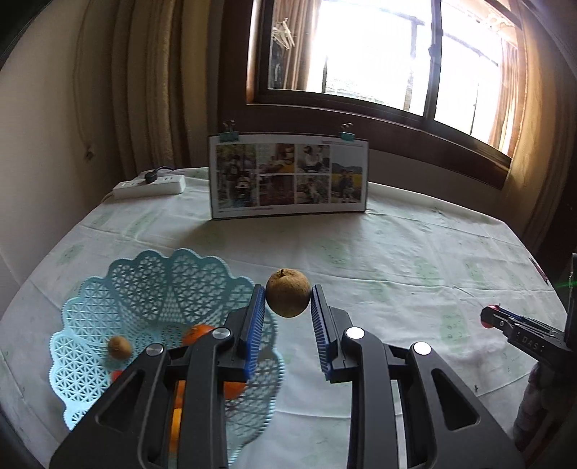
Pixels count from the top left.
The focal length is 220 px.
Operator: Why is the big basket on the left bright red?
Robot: It isn't red; it's pale blue-green.
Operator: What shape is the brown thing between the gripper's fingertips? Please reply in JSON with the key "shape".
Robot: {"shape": "round"}
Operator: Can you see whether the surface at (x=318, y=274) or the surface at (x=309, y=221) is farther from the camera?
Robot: The surface at (x=309, y=221).
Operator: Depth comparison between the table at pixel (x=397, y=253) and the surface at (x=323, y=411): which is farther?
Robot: The table at pixel (x=397, y=253).
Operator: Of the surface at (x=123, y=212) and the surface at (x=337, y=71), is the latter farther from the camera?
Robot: Yes.
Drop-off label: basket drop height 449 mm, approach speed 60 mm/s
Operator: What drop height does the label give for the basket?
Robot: 449 mm
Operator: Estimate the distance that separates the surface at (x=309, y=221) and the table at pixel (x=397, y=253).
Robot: 15.8 centimetres.
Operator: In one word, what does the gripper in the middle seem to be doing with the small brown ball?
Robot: Holding
